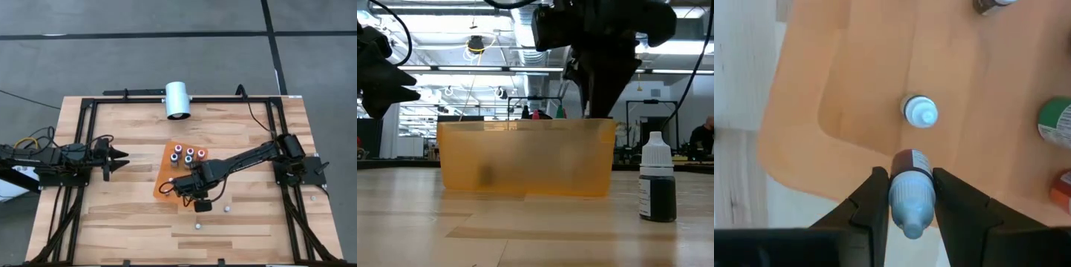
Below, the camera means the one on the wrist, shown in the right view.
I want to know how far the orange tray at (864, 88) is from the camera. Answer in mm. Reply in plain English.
From the lens, the orange tray at (864, 88) is about 164 mm away.
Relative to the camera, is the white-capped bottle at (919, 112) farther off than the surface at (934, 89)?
No
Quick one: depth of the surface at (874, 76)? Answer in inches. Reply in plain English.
The depth of the surface at (874, 76) is 6.4 in.
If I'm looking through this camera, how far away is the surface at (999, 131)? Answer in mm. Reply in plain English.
Relative to the camera, the surface at (999, 131) sits at a depth of 177 mm.
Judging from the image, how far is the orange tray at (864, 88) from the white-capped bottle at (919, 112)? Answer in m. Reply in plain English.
The straight-line distance between the orange tray at (864, 88) and the white-capped bottle at (919, 112) is 0.051 m.
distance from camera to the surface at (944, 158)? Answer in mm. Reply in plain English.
From the lens, the surface at (944, 158) is about 176 mm away.
